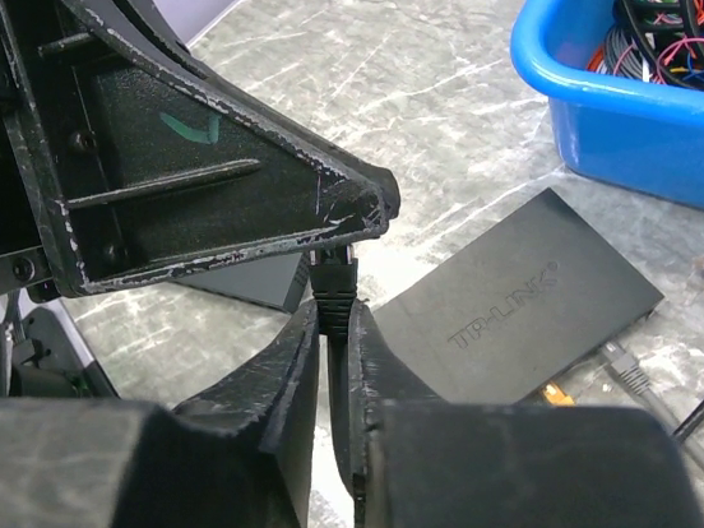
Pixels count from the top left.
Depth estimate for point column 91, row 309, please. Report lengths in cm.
approximately 43.9 centimetres
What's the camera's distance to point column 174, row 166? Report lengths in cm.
approximately 13.1 centimetres
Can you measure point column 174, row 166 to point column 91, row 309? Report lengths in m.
approximately 0.365 metres
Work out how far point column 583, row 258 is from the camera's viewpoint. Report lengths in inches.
approximately 12.4 inches
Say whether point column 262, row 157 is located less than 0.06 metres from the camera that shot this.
no
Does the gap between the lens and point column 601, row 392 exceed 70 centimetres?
no
